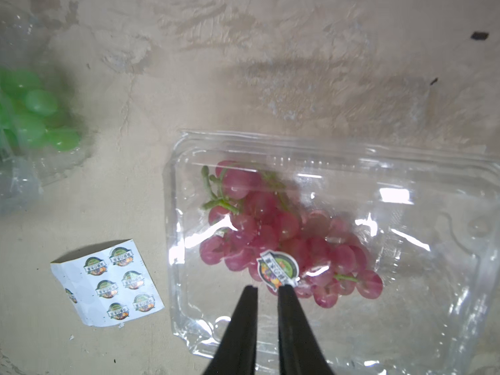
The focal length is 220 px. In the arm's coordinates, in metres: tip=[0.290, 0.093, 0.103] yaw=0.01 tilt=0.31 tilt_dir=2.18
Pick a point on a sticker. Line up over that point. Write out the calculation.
Sticker: at (278, 269)
Where the gripper would land: (286, 228)
Gap right in the picture ≈ -0.004 m
Gap up in the picture ≈ -0.024 m
Picture right, in the arm's axes = (cos(yaw), sin(yaw)) = (cos(0.01), sin(0.01)) = (1.000, 0.010)
Picture up, in the arm's axes = (-sin(yaw), cos(yaw)) = (-0.010, 1.000)
Move = gap right · picture right + gap up · picture up = -0.004 · (1.000, 0.010) + (-0.024) · (-0.010, 1.000) = (-0.004, -0.024) m
Goal = tip + move = (0.290, 0.093) + (-0.004, -0.024) = (0.286, 0.069) m
Distance to move = √((-0.004)² + (-0.024)²) = 0.024 m
Already lined up (within 0.02 m)? 0.024 ≥ 0.02, so no
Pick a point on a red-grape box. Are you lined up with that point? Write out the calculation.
Red-grape box: at (402, 234)
Where the gripper would land: (286, 228)
Gap right in the picture ≈ 0.087 m
Gap up in the picture ≈ -0.010 m
Picture right, in the arm's axes = (cos(yaw), sin(yaw)) = (cos(0.01), sin(0.01)) = (1.000, 0.010)
Picture up, in the arm's axes = (-sin(yaw), cos(yaw)) = (-0.010, 1.000)
Move = gap right · picture right + gap up · picture up = 0.087 · (1.000, 0.010) + (-0.010) · (-0.010, 1.000) = (0.087, -0.009) m
Goal = tip + move = (0.290, 0.093) + (0.087, -0.009) = (0.377, 0.084) m
Distance to move = √(0.087² + (-0.009)²) = 0.087 m
Lined up (within 0.02 m)? 0.087 ≥ 0.02, so no
